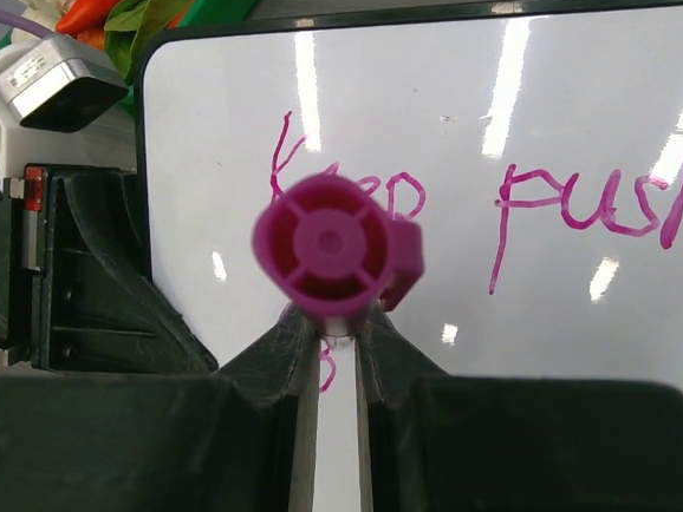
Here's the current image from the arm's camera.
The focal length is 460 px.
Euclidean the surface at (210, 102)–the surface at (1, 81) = 9.3 cm
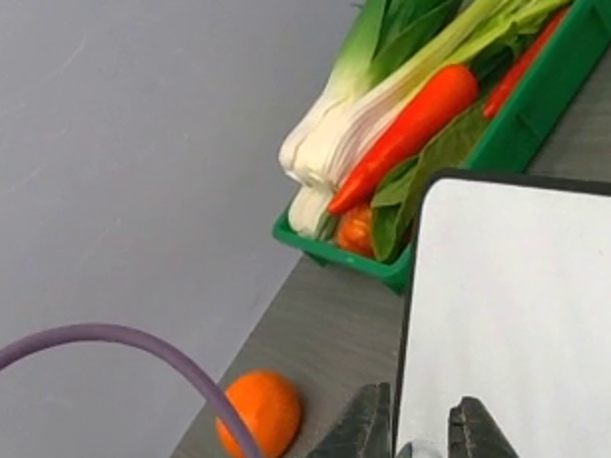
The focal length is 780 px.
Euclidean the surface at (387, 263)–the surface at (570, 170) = 17.4 cm
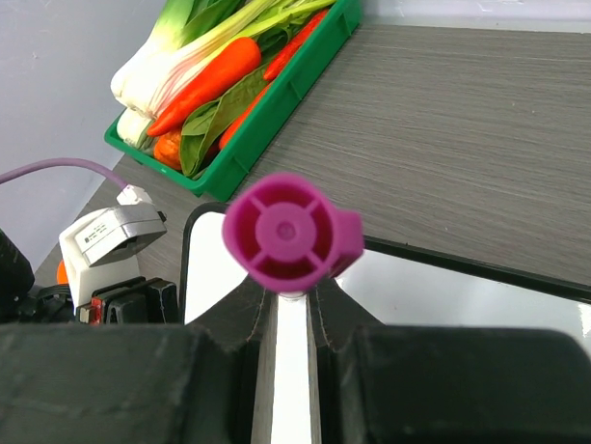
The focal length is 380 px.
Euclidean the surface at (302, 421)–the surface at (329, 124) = 35.3 cm
